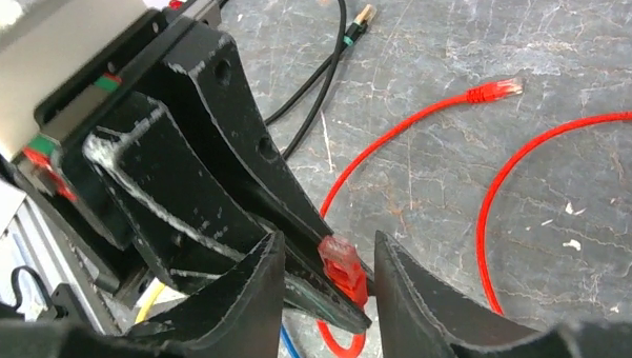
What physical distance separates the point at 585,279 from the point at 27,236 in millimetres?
733

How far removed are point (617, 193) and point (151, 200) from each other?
298 millimetres

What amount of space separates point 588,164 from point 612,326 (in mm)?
322

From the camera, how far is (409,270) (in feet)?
0.345

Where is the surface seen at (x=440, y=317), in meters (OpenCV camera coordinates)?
(0.022, 0.024, 0.078)

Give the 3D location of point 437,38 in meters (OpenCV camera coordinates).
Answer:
(0.109, -0.125, 0.403)

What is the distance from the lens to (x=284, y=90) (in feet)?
1.609

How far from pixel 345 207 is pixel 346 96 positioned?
111 millimetres

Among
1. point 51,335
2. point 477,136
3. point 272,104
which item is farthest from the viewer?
point 272,104

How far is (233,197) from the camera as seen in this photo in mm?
160

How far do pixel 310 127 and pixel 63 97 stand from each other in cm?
34.1

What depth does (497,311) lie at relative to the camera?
0.983 feet

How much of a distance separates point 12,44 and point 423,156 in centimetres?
31.6

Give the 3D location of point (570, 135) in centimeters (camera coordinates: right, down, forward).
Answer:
(18.4, -3.1, 32.0)

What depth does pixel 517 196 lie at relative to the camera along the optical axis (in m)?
0.328

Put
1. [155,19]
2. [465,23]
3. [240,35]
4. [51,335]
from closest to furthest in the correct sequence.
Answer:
[51,335] → [155,19] → [465,23] → [240,35]

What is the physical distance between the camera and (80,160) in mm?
116

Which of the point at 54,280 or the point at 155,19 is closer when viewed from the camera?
the point at 155,19

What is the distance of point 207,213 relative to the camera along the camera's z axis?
0.140m

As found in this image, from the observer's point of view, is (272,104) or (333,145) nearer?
(333,145)

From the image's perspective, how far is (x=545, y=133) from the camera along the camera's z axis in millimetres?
321

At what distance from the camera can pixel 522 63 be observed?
0.355m

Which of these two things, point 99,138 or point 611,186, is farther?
point 611,186
